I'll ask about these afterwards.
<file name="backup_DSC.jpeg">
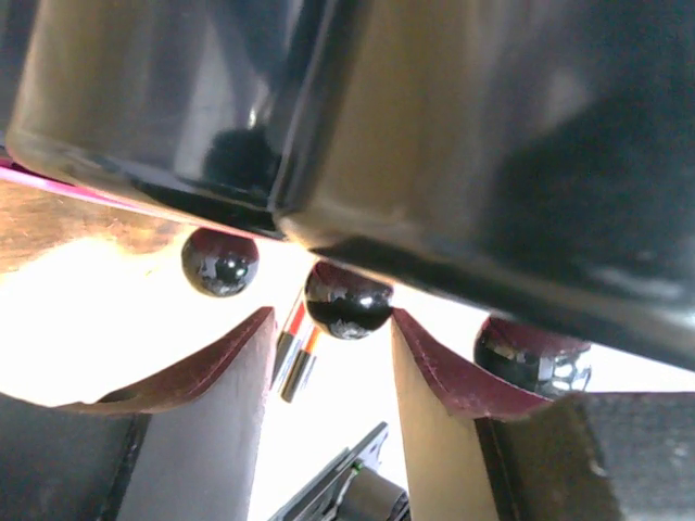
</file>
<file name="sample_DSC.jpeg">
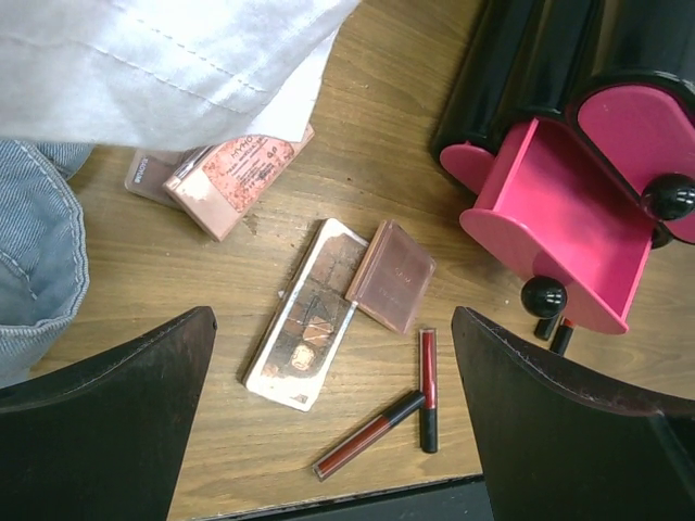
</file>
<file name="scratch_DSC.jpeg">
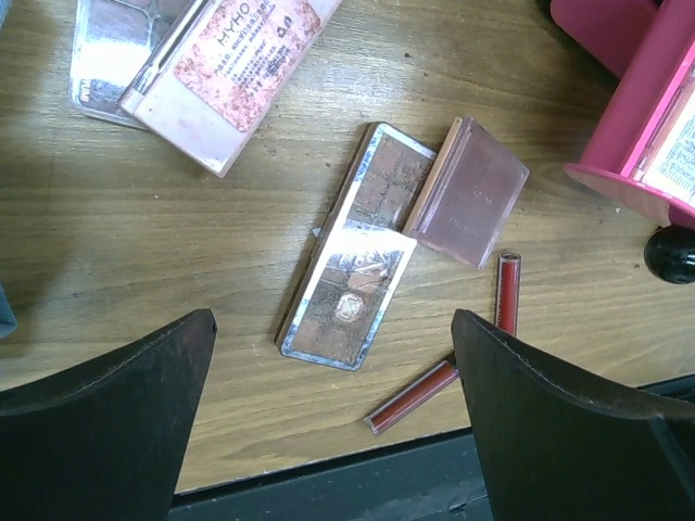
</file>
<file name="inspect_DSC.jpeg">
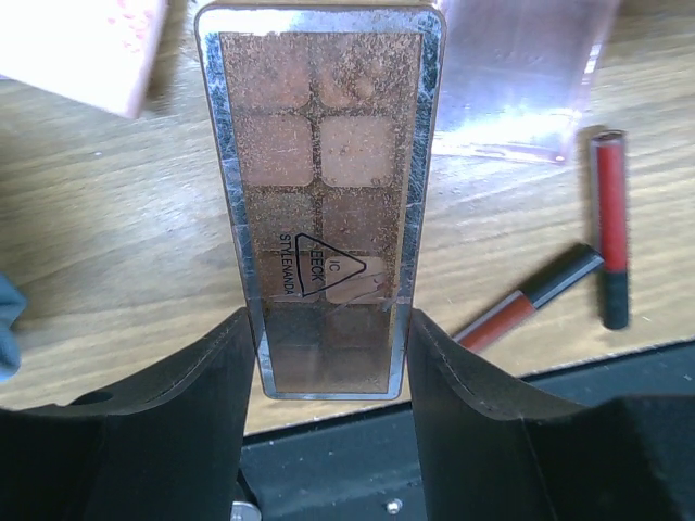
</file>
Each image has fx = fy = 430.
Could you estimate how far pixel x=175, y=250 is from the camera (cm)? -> 18.6
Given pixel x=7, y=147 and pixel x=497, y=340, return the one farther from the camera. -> pixel x=497, y=340
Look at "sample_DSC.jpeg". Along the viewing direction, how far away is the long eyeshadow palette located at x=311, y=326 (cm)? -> 29.5
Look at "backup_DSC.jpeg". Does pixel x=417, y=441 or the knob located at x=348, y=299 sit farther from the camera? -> knob located at x=348, y=299
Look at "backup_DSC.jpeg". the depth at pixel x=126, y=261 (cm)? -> 17.1
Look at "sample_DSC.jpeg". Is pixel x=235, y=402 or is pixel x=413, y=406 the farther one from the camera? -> pixel x=413, y=406
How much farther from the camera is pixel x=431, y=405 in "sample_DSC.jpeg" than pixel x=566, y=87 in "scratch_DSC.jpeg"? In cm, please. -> 8.9
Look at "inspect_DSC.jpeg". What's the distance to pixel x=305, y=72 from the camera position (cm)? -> 8.8
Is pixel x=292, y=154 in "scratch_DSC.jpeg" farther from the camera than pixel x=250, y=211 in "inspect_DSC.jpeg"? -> Yes.
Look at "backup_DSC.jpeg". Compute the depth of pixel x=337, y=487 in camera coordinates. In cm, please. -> 42.4
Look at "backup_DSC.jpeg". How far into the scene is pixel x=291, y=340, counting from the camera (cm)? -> 28.5
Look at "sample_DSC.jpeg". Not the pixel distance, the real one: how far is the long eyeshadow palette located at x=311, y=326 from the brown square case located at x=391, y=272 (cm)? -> 7.3
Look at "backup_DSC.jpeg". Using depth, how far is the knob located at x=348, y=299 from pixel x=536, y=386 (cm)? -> 5.5
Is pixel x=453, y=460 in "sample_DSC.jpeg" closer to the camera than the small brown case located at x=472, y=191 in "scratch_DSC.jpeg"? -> No.
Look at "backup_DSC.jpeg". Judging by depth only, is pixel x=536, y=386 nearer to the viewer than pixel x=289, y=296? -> Yes.
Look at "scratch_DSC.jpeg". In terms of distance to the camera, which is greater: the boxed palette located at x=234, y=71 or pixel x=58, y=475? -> boxed palette located at x=234, y=71
